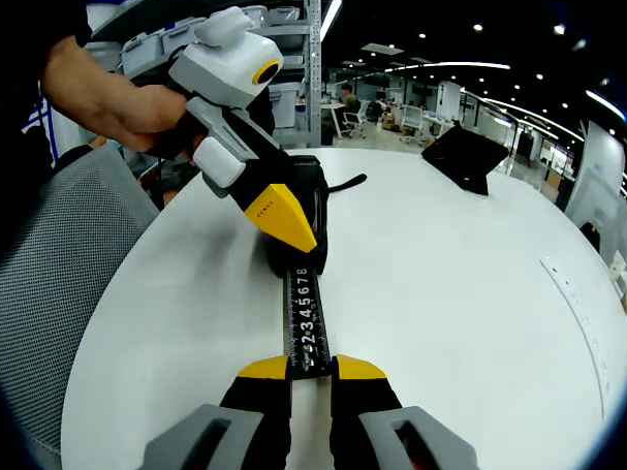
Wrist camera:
Which has the lower depth value, the spot at pixel [295, 403] or the spot at pixel [243, 235]?
the spot at pixel [295, 403]
Estimate how far the spot at pixel [312, 346] lies from the blade at pixel [307, 316] in the physical scene. Round it.
about 2 centimetres
Work out which of the spot at pixel [312, 346] and the spot at pixel [299, 154] is closer to the camera.
the spot at pixel [312, 346]
What is the distance between the camera and the spot at pixel [385, 365]? Round it.
about 12 centimetres
Estimate how far from the lens the blade at pixel [307, 316] is. Round it.
about 13 centimetres
the camera and the spot at pixel [431, 206] more than 13 centimetres apart? Yes or no?
yes
Need depth of the spot at pixel [178, 99] from the camera. Round it.
about 11 centimetres
What's the 3D distance the spot at pixel [431, 206] to the spot at pixel [385, 365]? Round it.
about 26 centimetres
